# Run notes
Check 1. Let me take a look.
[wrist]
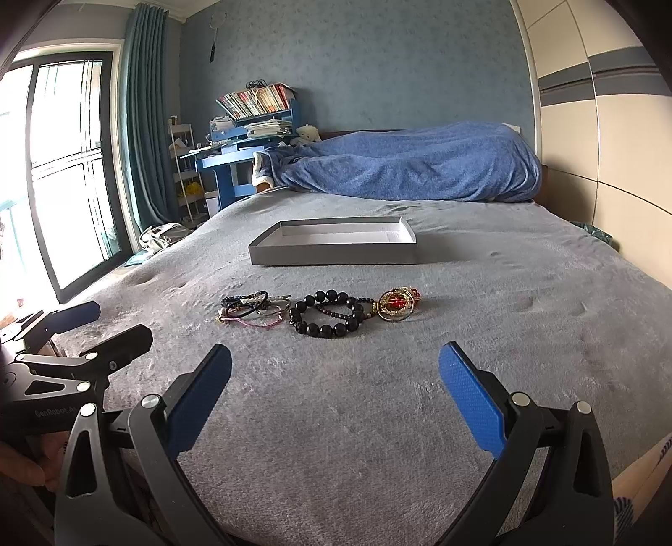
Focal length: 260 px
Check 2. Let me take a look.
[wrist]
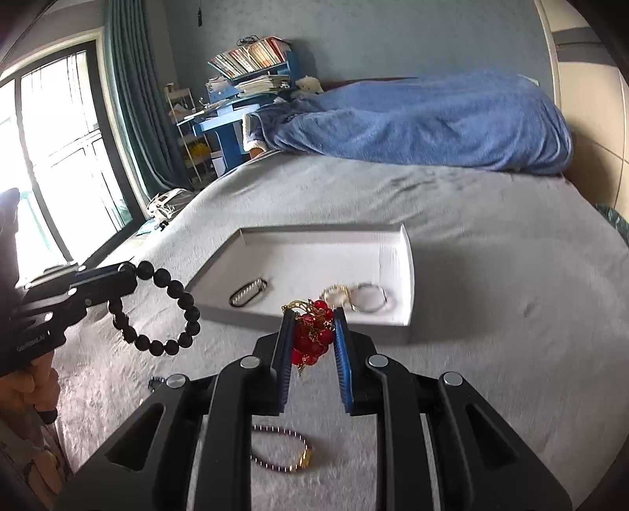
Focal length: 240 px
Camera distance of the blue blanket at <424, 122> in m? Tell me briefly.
Estimated at 0.711 m.
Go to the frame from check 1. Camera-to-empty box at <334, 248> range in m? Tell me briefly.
I'd estimate 0.425 m.
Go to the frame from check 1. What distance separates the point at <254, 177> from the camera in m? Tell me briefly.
Approximately 1.212 m.
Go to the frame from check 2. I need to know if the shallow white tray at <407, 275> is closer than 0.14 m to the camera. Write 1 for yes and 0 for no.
0
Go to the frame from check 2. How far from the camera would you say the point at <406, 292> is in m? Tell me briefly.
Its depth is about 0.268 m.
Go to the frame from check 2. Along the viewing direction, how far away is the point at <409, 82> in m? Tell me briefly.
The camera is 0.852 m from the point at <409, 82>.
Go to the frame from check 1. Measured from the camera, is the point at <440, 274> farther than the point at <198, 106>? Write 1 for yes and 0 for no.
0
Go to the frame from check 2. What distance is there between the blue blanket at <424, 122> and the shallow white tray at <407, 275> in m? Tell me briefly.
The distance is about 0.732 m.
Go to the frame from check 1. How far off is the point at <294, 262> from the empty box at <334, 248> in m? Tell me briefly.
Looks like 0.076 m.
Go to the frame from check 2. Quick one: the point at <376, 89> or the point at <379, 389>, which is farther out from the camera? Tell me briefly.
That's the point at <376, 89>.
